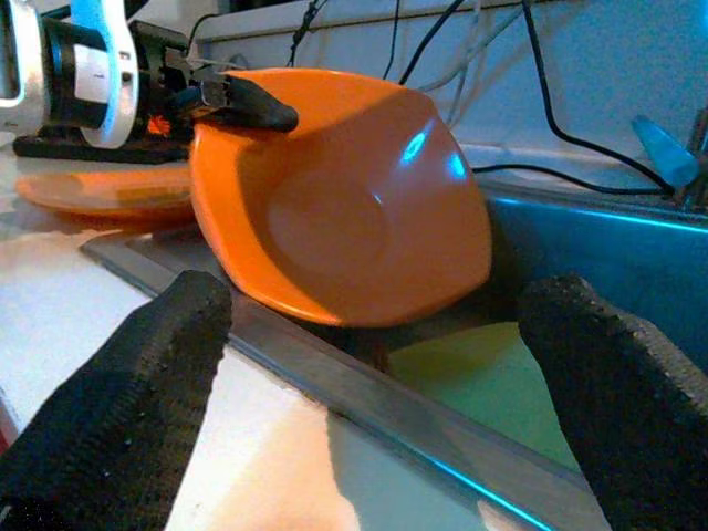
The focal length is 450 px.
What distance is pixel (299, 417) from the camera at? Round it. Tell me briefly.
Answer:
Maybe 16 cm.
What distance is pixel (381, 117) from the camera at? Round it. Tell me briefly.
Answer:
Maybe 36 cm.
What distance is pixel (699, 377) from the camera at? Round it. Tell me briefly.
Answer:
Maybe 6 cm.
